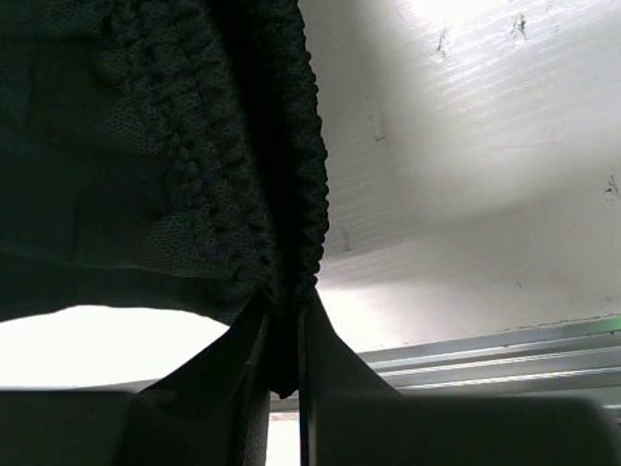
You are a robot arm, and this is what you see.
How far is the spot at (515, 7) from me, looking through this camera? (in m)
Somewhere near 0.141 meters.
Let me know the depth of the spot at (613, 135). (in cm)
It's about 14.9 centimeters away.
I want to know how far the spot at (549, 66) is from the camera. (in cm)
14.6 centimeters or so.
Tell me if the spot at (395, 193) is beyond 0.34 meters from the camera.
no
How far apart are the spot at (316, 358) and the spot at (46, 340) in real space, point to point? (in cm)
Around 28.9 centimeters, point to point.
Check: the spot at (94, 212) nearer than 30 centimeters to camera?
yes
